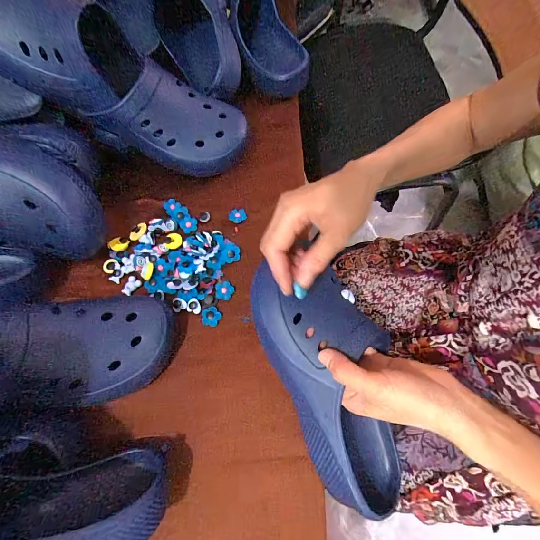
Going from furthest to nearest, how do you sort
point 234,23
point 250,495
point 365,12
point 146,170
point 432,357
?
point 365,12 > point 234,23 > point 146,170 > point 432,357 > point 250,495

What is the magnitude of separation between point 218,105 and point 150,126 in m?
0.105

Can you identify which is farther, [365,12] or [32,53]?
[365,12]

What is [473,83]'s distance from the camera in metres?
1.583

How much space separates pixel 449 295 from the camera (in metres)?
0.390

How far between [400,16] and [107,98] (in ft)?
7.365

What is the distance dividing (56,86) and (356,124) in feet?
2.990

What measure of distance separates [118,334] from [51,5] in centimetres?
36.8

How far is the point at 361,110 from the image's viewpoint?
3.228 feet

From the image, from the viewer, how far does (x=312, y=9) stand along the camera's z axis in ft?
3.415

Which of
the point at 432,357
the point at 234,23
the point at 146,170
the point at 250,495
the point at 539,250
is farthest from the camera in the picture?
the point at 234,23

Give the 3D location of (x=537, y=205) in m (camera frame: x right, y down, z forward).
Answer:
(0.217, -0.052, 0.245)

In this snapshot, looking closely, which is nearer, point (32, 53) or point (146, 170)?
point (32, 53)

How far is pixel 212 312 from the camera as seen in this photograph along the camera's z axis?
388 millimetres

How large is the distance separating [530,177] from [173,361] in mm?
1011

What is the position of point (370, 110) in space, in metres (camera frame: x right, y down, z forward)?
(0.333, -0.529, 1.004)

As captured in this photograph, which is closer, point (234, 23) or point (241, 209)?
point (241, 209)

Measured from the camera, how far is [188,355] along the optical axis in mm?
377

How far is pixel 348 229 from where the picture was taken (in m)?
0.268

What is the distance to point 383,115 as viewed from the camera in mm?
1047

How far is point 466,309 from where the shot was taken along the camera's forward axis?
1.100 ft

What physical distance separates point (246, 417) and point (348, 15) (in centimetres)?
186.1

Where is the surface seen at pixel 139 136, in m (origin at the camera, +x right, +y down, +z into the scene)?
(-0.174, -0.179, 0.403)
